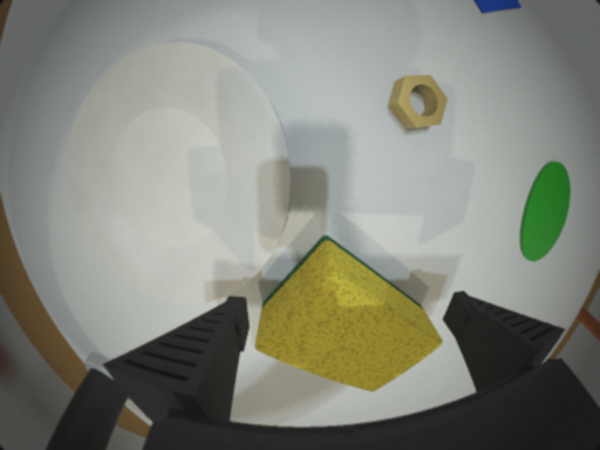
3D distance between the surface at 116,53 and the sponge at 343,321 (cm) = 20.2
excess range of the surface at 258,407 relative to the nut at 429,99 (cm) = 11.4
estimated 3D distance, the nut at 429,99 to the surface at 177,143 (cm) = 13.2
which nearer the surface at 497,111 vs the coaster at 545,211 = surface at 497,111
camera depth of the sponge at 343,321 (cm) = 10.0
the coaster at 545,211 ↔ the surface at 195,29 distance (cm) = 28.6
depth to the surface at 195,29 (cm) = 8.3
the surface at 443,216 → the surface at 497,111 length (cm) = 8.2
